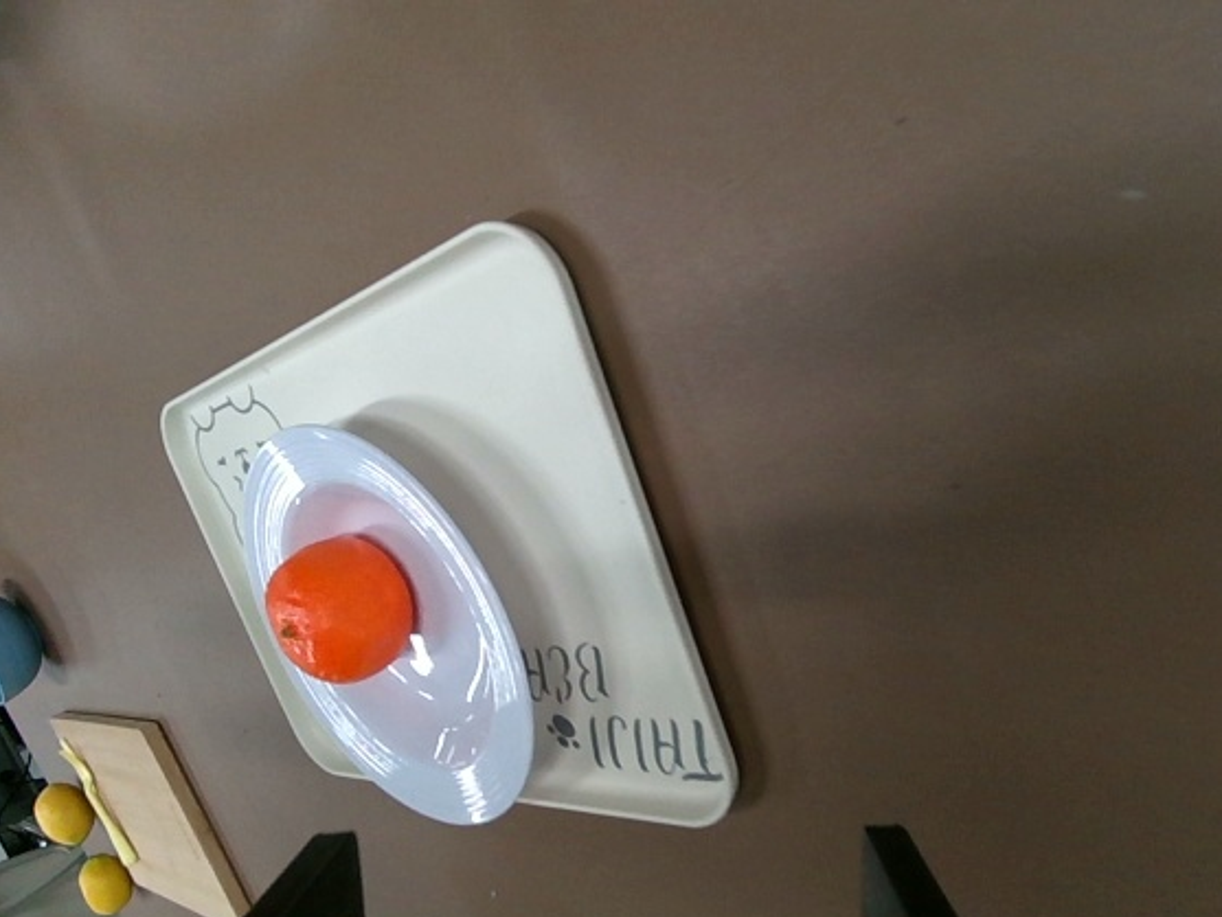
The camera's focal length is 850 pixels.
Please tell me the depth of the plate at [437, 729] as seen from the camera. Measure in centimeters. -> approx. 49.1 cm
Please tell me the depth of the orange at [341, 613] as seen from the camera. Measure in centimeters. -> approx. 41.2 cm
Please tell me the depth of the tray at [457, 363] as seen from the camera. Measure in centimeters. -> approx. 36.8 cm
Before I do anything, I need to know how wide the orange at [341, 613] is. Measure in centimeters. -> approx. 6.6 cm
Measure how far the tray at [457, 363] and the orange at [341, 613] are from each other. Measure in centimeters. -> approx. 13.9 cm
